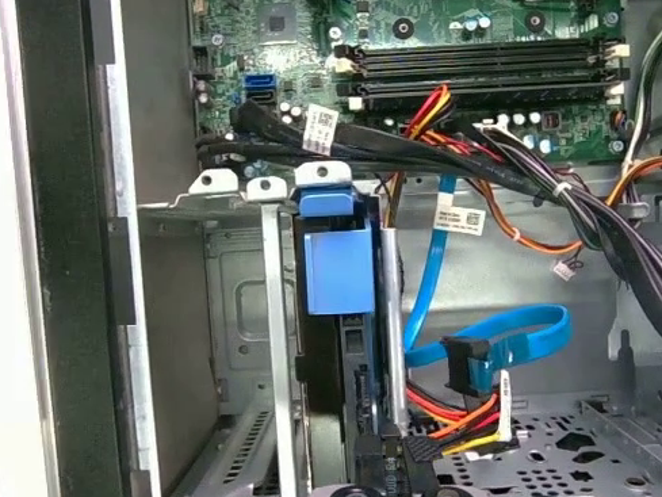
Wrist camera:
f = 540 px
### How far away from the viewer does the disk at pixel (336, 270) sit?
16.9 centimetres

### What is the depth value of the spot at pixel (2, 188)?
33.7 centimetres

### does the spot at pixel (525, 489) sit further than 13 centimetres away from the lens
yes

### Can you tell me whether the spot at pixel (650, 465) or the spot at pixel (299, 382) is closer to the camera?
the spot at pixel (299, 382)

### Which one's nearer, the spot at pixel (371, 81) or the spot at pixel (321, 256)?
the spot at pixel (321, 256)

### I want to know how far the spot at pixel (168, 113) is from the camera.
25.6 centimetres

